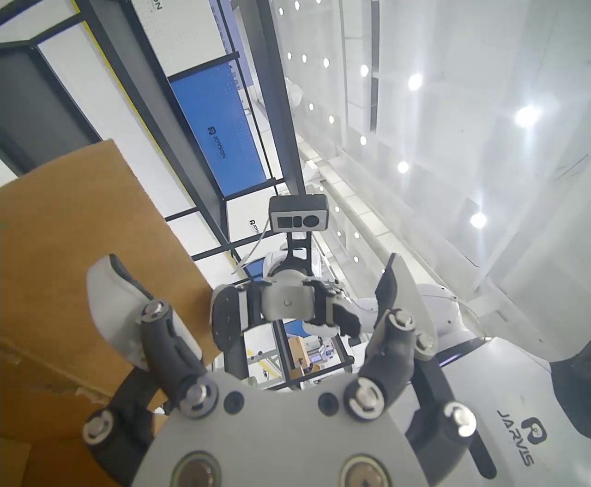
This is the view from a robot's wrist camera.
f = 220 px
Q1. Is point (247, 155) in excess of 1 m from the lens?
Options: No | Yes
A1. Yes

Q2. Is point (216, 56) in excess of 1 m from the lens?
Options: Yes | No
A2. Yes

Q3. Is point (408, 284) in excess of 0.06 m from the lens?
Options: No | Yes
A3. Yes

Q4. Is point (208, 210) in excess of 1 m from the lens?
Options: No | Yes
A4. No

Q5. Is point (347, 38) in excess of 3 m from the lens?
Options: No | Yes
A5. Yes

